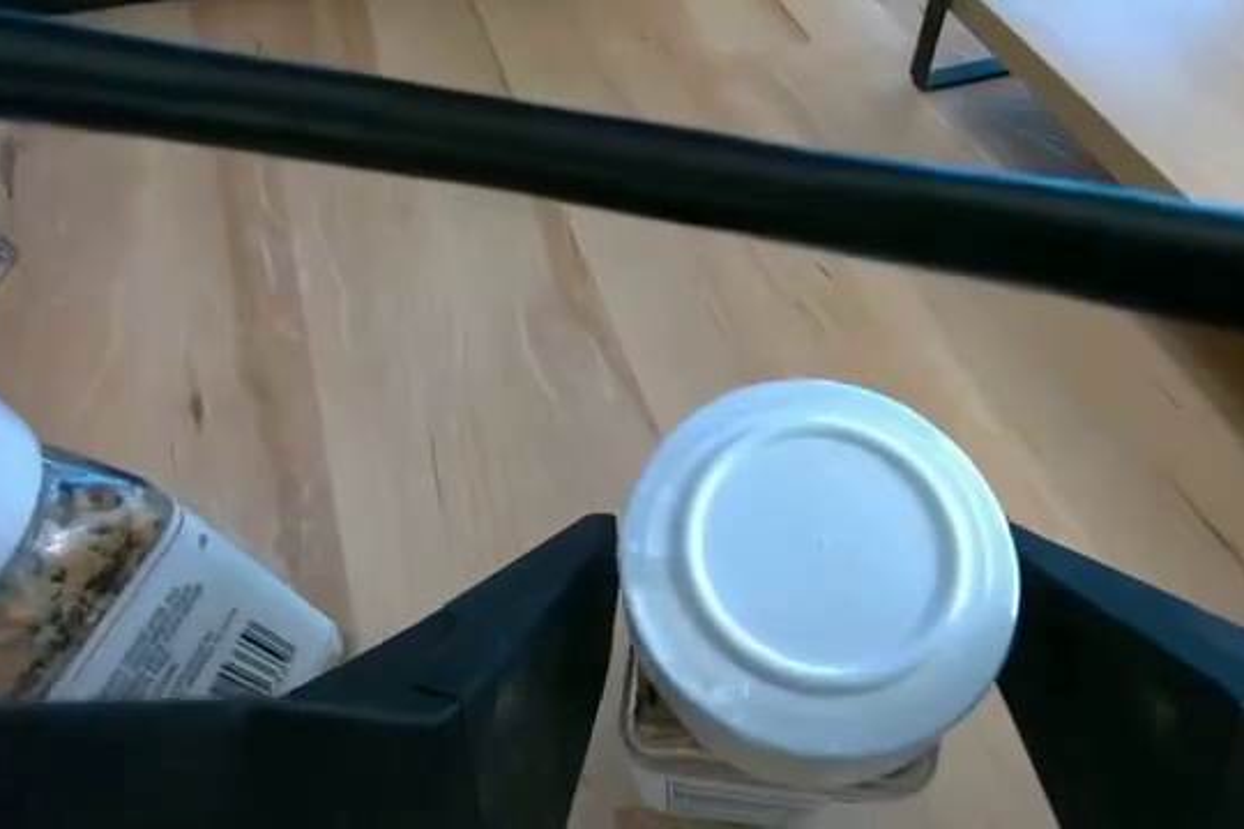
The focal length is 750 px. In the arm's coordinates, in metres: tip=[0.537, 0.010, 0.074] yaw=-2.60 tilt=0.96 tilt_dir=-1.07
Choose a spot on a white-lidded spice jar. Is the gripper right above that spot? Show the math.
White-lidded spice jar: pixel (818, 576)
Where the gripper would land: (797, 544)
Offset right in the image ≈ -0.002 m
Offset up in the image ≈ -0.015 m
Image right, in the arm's axes = (cos(yaw), sin(yaw)) = (cos(-2.60), sin(-2.60)) = (-0.857, -0.516)
Image up, in the arm's axes = (-sin(yaw), cos(yaw)) = (0.516, -0.857)
Move = offset right × image right + offset up × image up = -0.002 × (-0.857, -0.516) + (-0.015) × (0.516, -0.857) = (-0.006, 0.014) m
New position = tip + move = (0.537, 0.010) + (-0.006, 0.014) = (0.531, 0.024) m
Distance to move = √((-0.006)² + 0.014²) = 0.015 m
Lined up (within 0.02 m)? 0.015 < 0.02, so yes
